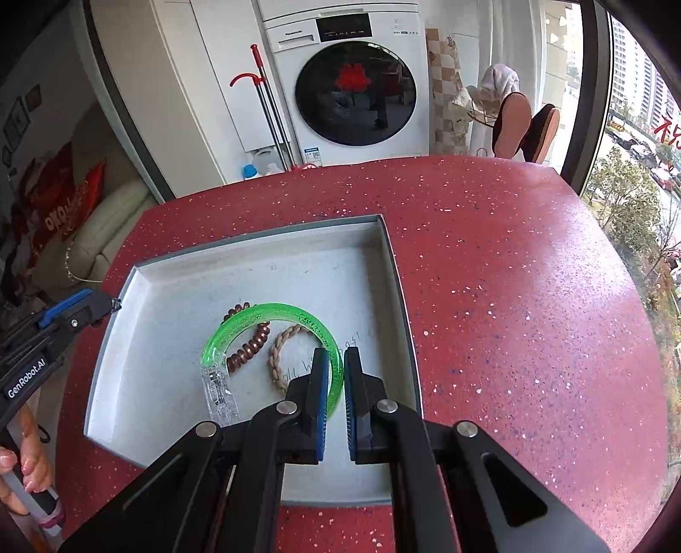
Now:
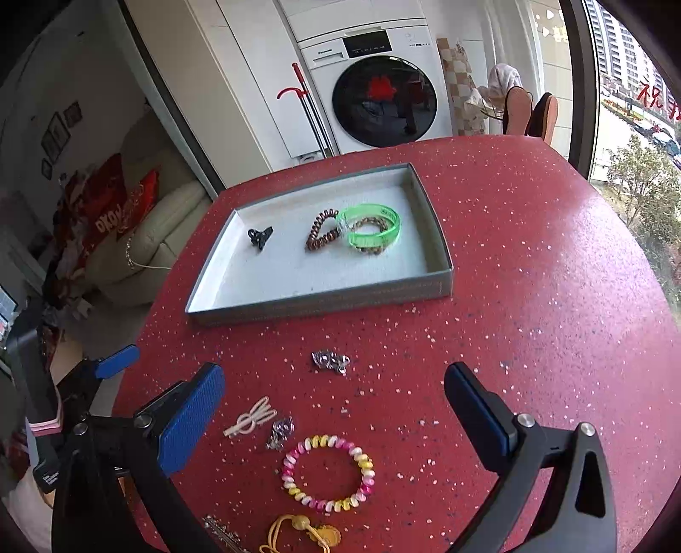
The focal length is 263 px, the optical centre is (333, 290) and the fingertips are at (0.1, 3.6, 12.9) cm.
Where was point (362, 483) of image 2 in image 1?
out of view
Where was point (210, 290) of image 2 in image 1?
[107, 411]
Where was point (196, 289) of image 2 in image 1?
[91, 399]
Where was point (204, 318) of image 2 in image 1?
[104, 448]
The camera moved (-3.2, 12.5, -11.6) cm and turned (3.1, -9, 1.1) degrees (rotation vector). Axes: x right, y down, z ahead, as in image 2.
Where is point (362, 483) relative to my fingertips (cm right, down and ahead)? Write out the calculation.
In image 1: out of view, so can't triangulate
Depth by eye ~ 14.8 cm
Right of the camera ~ 2.1 cm
Down from the camera ~ 13.7 cm
From the fingertips = (right, down, depth) - fingertips = (2.1, 13.7, 14.8) - (0.1, 3.6, 12.9) = (2.0, 10.1, 1.9) cm
Between the fingers? no
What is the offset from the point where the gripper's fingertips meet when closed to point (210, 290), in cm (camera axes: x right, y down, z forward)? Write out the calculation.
In image 1: (107, 411)
Lens distortion: too large to triangulate
Depth by eye ~ 32.6 cm
Right of the camera ~ -16.5 cm
Down from the camera ~ 0.0 cm
From the fingertips = (right, down, depth) - fingertips = (-16.5, 0.0, 32.6) - (0.1, 3.6, 12.9) = (-16.6, -3.6, 19.7) cm
Between the fingers? no
